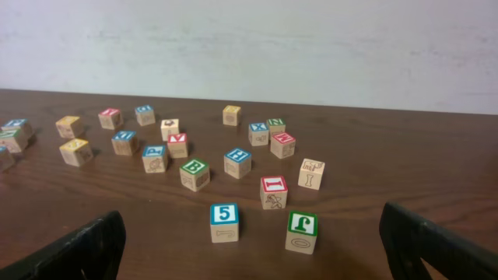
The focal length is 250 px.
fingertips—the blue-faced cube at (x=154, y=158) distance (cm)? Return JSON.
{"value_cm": 30.0}
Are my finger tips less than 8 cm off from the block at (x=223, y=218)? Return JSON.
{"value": false}
